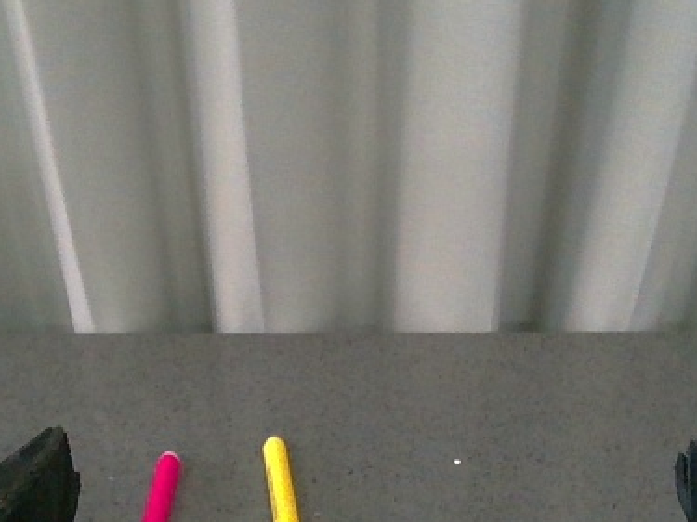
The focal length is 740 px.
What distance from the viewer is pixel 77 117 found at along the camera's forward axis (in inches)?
22.17

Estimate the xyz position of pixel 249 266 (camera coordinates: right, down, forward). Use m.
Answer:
(-0.084, 0.005, 0.623)

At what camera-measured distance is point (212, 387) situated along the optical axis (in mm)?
582

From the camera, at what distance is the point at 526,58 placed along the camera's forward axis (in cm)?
56.1

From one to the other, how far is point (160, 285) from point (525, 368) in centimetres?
32.9

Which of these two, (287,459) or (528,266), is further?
(528,266)

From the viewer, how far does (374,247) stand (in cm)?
66.8

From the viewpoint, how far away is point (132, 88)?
0.583m

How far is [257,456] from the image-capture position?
0.513 m

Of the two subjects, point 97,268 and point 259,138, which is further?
point 97,268

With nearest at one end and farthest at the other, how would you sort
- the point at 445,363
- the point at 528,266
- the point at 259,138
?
1. the point at 259,138
2. the point at 445,363
3. the point at 528,266

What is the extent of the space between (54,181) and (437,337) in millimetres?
343

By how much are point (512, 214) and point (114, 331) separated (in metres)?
0.367

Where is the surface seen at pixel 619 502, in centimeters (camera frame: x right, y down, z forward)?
(17.4, 15.6, 47.8)

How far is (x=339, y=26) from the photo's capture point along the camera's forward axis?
563 mm

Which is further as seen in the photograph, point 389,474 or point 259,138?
point 259,138

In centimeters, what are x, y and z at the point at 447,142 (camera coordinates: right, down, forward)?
(7.5, -9.2, 58.2)

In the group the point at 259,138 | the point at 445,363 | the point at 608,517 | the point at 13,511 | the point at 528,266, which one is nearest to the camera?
the point at 13,511

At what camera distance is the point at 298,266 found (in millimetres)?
639

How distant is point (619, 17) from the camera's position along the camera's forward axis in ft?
1.852

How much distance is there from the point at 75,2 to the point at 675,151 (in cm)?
46.0

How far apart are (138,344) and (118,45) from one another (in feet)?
0.814

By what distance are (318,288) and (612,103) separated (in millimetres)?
284
